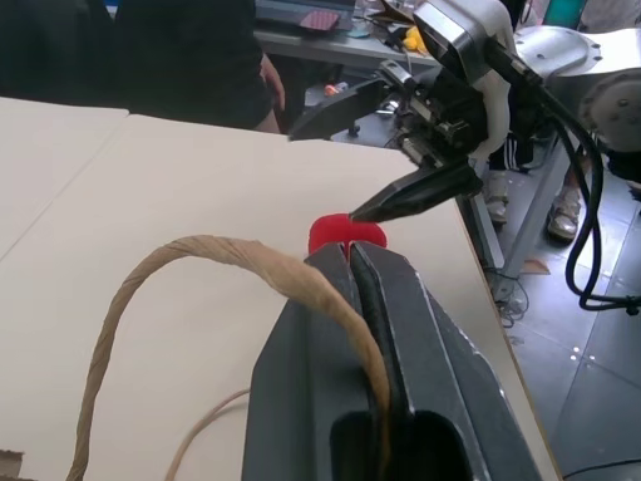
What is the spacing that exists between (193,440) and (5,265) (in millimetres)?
246

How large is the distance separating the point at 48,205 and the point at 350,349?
0.519 metres

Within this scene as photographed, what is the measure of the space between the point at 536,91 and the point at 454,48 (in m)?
0.052

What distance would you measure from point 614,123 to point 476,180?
10.6 cm

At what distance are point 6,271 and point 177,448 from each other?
23.5cm

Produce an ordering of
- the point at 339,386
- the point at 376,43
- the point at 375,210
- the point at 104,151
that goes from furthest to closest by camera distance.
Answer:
the point at 376,43, the point at 104,151, the point at 375,210, the point at 339,386

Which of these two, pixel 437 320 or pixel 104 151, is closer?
pixel 437 320

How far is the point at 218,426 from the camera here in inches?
12.25

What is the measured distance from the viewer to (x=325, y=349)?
0.063 metres

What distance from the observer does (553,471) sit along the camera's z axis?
0.301 metres

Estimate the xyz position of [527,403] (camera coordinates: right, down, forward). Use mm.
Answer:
(137, 109, 339)

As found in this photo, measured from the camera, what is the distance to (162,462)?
0.288 metres

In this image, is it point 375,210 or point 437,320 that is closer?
point 437,320

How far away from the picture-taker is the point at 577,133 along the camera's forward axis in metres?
0.294

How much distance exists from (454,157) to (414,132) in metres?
0.030

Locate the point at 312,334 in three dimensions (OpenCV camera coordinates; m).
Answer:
(-0.001, 0.012, 0.064)

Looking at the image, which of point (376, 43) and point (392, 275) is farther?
point (376, 43)

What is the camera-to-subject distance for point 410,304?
7.2 centimetres

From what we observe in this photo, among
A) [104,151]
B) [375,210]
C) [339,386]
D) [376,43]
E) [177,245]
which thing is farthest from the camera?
[376,43]

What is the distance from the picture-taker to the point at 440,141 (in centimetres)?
30.2

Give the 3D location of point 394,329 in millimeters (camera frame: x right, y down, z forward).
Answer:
(10, 12, 67)

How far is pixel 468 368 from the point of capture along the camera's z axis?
0.215 ft

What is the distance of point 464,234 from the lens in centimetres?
53.2
